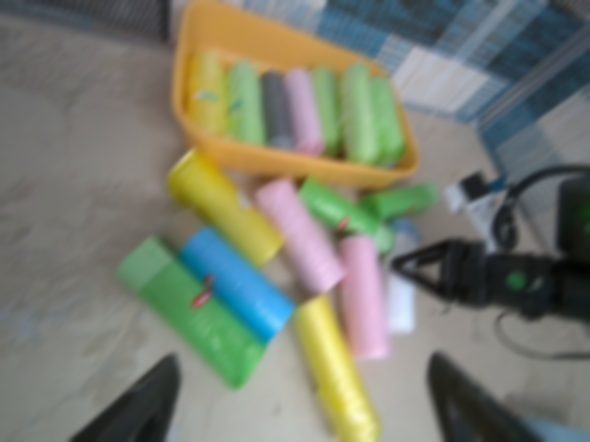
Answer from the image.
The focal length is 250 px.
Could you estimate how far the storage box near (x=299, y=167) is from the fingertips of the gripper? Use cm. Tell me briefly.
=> Something like 24.7 cm.
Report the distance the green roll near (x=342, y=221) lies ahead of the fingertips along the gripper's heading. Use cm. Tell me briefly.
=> Looks like 23.4 cm.
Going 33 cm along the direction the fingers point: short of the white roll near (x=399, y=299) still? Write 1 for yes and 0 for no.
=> 0
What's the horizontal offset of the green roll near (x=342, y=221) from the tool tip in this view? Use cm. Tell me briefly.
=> Looks like 4.9 cm to the right.
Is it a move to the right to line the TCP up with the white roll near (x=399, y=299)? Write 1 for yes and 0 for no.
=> 1
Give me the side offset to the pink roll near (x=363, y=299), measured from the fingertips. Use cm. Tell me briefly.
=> Best guess: 6.6 cm to the right.
